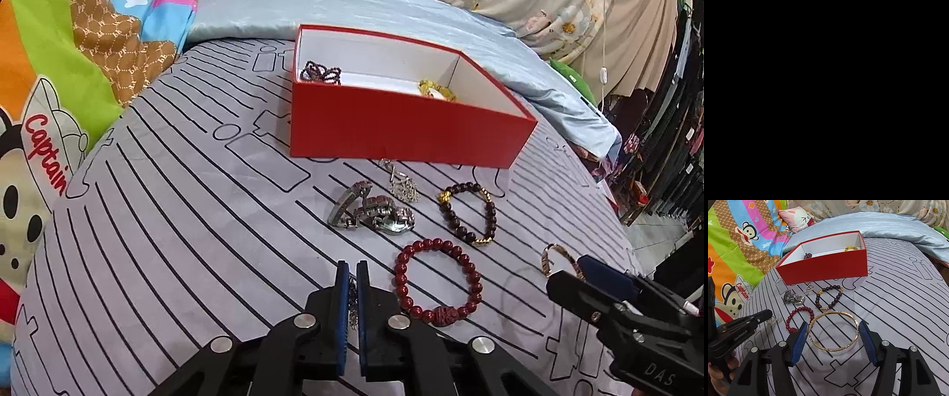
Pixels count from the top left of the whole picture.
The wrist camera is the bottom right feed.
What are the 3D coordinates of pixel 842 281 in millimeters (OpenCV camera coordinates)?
(31, -38, 230)

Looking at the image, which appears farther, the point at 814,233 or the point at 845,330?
the point at 814,233

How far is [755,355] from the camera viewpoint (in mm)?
55

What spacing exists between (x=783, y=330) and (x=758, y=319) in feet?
0.19

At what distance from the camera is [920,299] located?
13.6 centimetres

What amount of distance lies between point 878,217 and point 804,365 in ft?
3.60

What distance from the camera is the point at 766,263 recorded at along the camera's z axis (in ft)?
1.65

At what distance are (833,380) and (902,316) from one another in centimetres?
14.2

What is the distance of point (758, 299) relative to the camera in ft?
0.98

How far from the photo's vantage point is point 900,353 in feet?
0.20

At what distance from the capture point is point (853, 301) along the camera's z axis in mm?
187

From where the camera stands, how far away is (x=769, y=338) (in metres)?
0.18

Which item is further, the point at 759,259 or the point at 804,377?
the point at 759,259

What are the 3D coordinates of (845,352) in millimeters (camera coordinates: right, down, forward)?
(24, 78, 130)

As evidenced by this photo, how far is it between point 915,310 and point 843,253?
17.1 cm

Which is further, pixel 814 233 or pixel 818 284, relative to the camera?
pixel 814 233

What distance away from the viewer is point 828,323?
17.2cm
